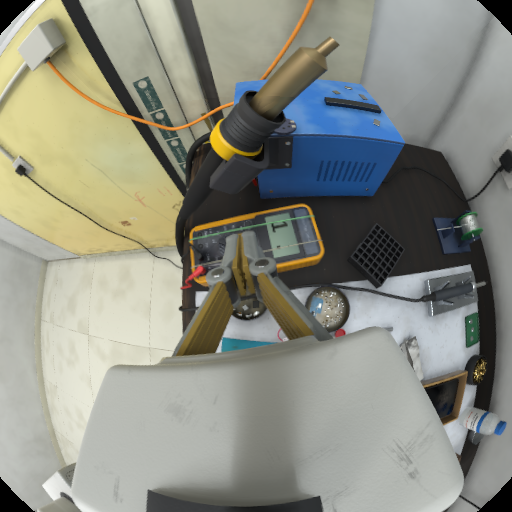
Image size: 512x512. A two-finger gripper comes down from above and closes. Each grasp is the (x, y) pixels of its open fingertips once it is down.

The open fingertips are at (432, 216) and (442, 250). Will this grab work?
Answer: No

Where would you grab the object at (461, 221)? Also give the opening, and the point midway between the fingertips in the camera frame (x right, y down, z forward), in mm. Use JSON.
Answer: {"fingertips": [[458, 209], [471, 247]], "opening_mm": 77, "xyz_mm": [390, -53, 234]}

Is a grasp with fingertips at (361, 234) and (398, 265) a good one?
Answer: Yes

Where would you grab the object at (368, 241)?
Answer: [[356, 237], [394, 273]]

